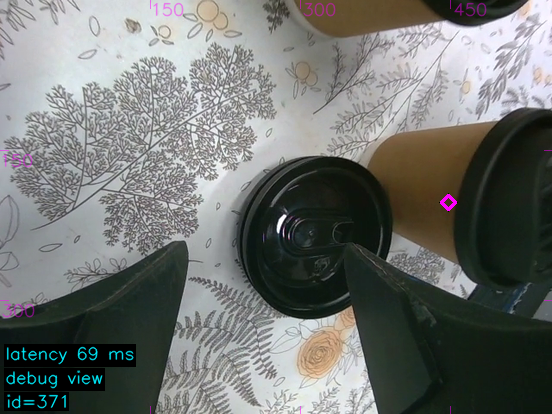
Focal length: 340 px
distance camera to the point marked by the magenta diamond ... 162 mm.
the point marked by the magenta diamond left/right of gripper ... Right.
